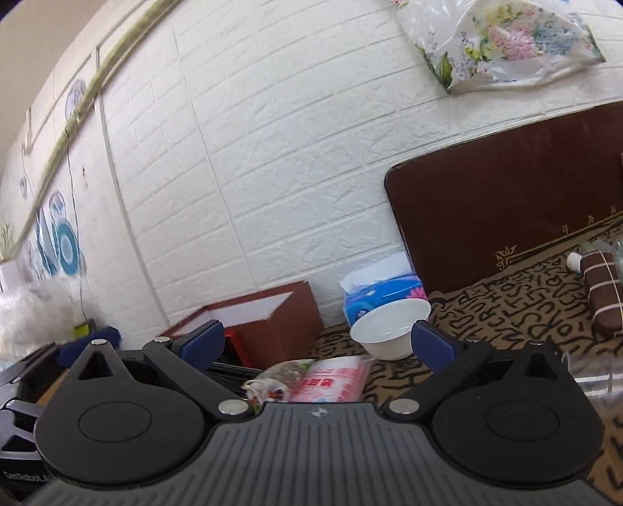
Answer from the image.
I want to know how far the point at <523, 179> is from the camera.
0.416 metres.
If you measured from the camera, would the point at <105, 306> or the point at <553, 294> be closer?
The point at <553, 294>.
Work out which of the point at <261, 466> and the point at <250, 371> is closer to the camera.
The point at <261, 466>.
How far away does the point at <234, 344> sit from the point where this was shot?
0.407 metres.
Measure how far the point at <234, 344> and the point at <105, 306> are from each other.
0.720 metres.
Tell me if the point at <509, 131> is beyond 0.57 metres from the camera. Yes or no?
No.
